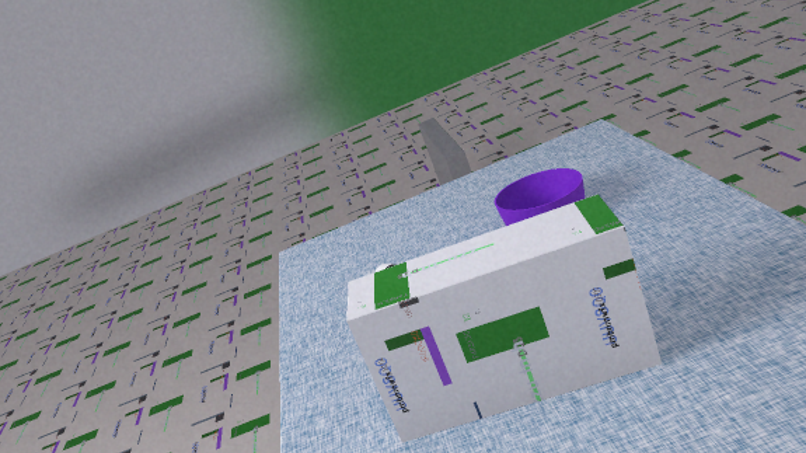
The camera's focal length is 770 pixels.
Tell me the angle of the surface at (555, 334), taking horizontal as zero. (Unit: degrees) 90°
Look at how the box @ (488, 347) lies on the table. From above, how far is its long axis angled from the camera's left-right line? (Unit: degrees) 3°
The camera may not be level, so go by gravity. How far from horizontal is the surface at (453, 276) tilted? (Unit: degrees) 2°
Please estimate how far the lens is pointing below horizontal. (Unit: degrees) 21°
